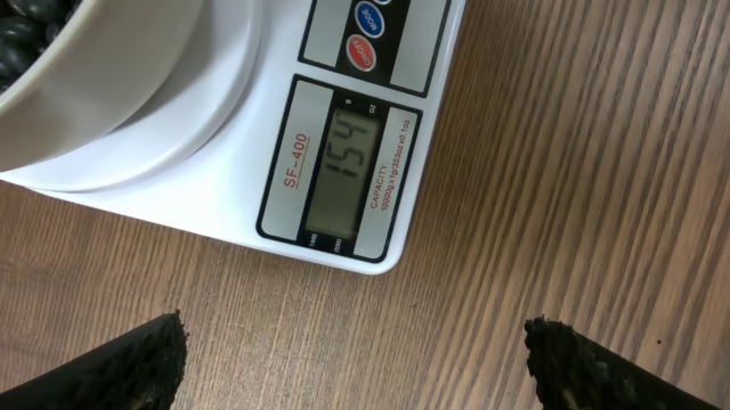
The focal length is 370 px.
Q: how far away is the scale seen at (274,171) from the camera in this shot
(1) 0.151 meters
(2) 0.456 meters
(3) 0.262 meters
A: (1) 0.151 meters
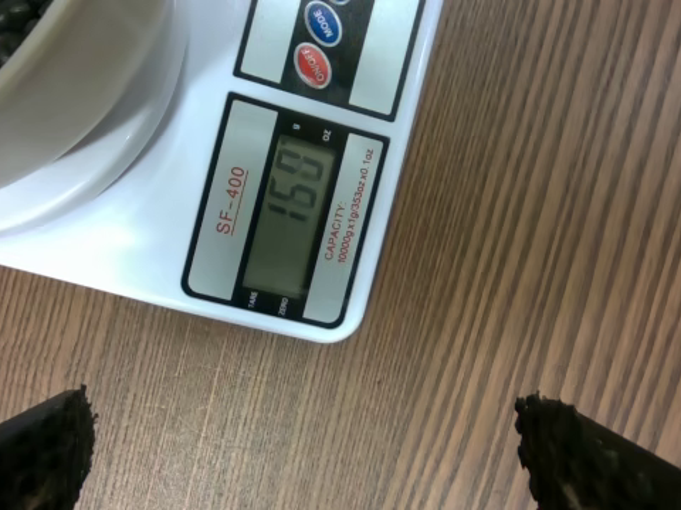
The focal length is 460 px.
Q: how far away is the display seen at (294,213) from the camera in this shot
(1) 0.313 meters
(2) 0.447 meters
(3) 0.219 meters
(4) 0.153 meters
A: (4) 0.153 meters
